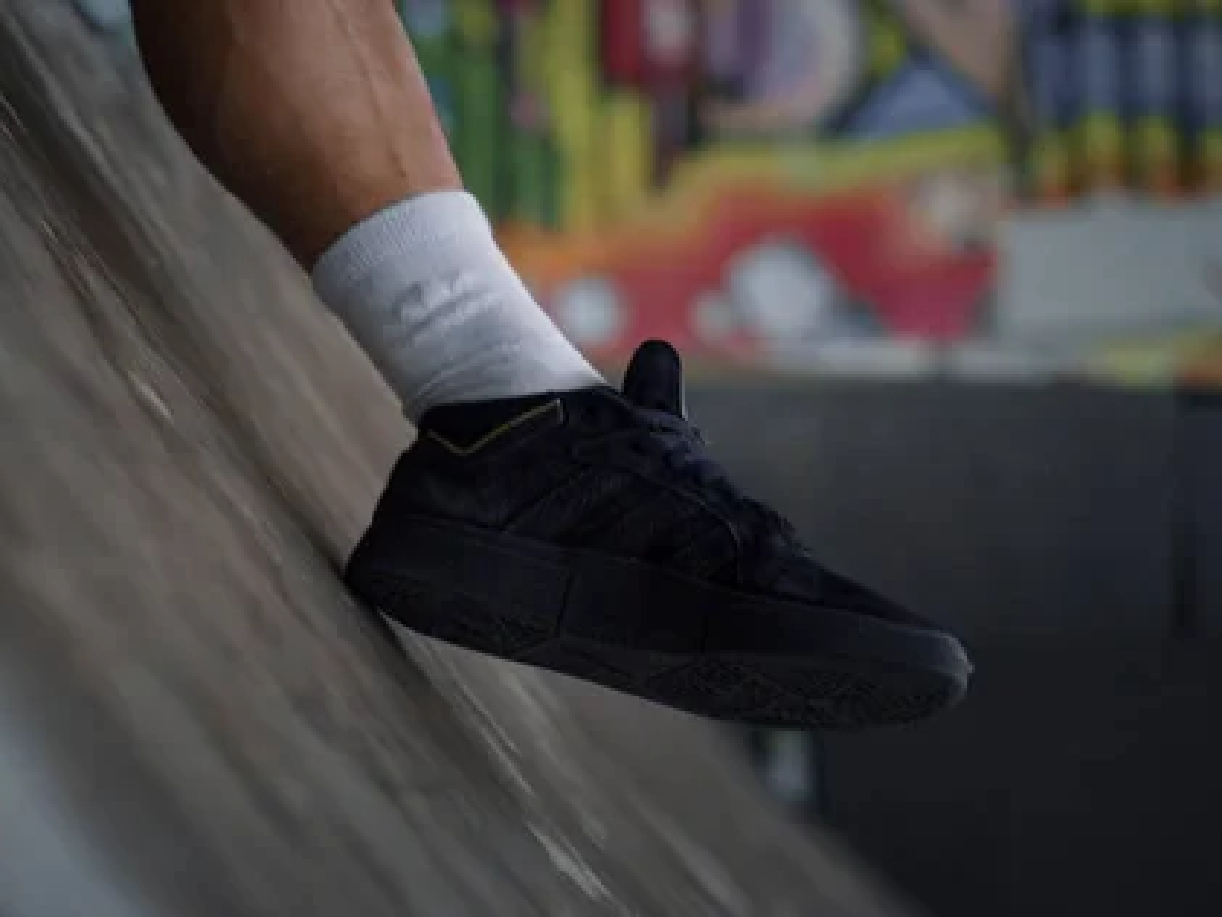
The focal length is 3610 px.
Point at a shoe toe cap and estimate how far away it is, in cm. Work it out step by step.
Position in the image: (840, 593)
Edges: (779, 573), (938, 628)
Span in pixels = √((938 − 779)² + (628 − 573)²) = 168 px
Physical span ≈ 7.5 cm
Depth = focal length × physical span ÷ span in pixels = 3610 × 7.5 ÷ 168 = 161.2 cm
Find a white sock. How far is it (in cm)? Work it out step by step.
Position in the image: (445, 306)
Edges: (343, 236), (581, 387)
Span in pixels = √((581 − 343)² + (387 − 236)²) = 282 px
Physical span ≈ 13.2 cm
Depth = focal length × physical span ÷ span in pixels = 3610 × 13.2 ÷ 282 = 169.0 cm
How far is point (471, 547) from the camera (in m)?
1.627
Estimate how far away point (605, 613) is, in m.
1.603
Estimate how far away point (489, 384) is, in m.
1.678
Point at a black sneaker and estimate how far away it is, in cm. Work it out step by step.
Position in the image: (637, 564)
Edges: (393, 471), (962, 692)
Span in pixels = √((962 − 393)² + (692 − 471)²) = 610 px
Physical span ≈ 27.4 cm
Depth = focal length × physical span ÷ span in pixels = 3610 × 27.4 ÷ 610 = 162.2 cm
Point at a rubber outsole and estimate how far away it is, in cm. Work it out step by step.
Position in the image: (654, 628)
Edges: (352, 564), (956, 697)
Span in pixels = √((956 − 352)² + (697 − 564)²) = 618 px
Physical span ≈ 27.6 cm
Depth = focal length × physical span ÷ span in pixels = 3610 × 27.6 ÷ 618 = 161.2 cm
